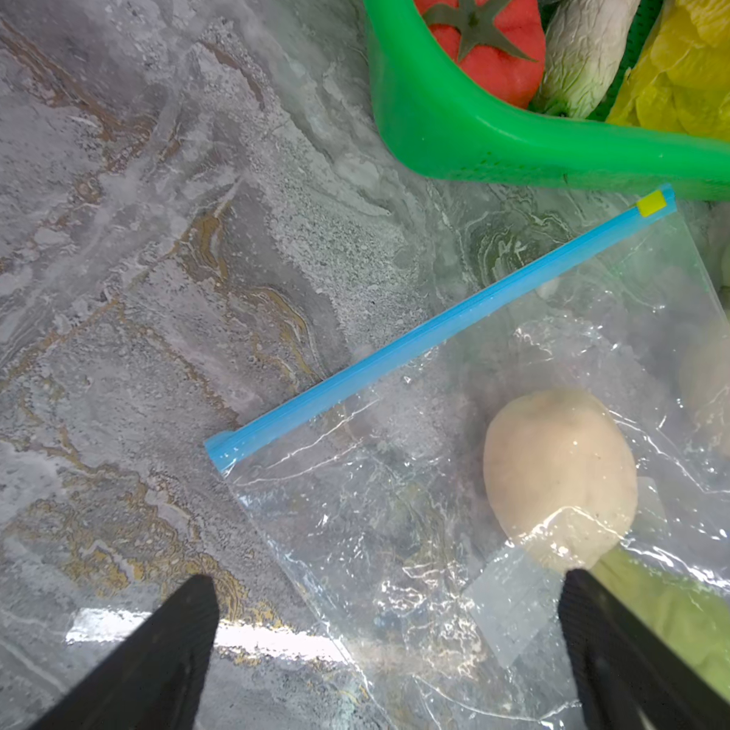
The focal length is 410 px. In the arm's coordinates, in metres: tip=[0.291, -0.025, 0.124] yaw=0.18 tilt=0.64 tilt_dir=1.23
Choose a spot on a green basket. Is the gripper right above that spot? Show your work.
Green basket: at (453, 132)
Going straight down, the gripper lands at: (310, 486)
Error right in the image: about 0.032 m
Error up in the image: about 0.124 m
Image right, in the arm's axes = (cos(yaw), sin(yaw)) = (cos(0.18), sin(0.18)) = (0.984, 0.179)
Image up, in the arm's axes = (-sin(yaw), cos(yaw)) = (-0.179, 0.984)
Move = error right * image right + error up * image up = 0.032 * (0.984, 0.179) + 0.124 * (-0.179, 0.984) = (0.009, 0.128) m
Goal = tip + move = (0.291, -0.025) + (0.009, 0.128) = (0.300, 0.103) m
Length of the move = sqrt(0.009^2 + 0.128^2) = 0.128 m
Lined up (within 0.02 m)? 0.128 >= 0.02, so no
